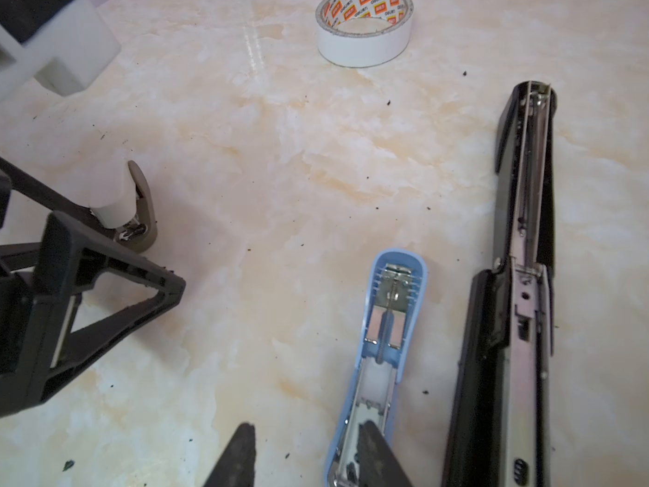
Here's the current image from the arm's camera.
- Suppose the image were accidentally flipped horizontally. Would the long black stapler located at (520,296) then show up to the right or left of the blue stapler located at (378,349)?
= left
- Hand placement for shoving the long black stapler located at (520,296) away from the gripper: left or right side of it, from the camera's view?
= left
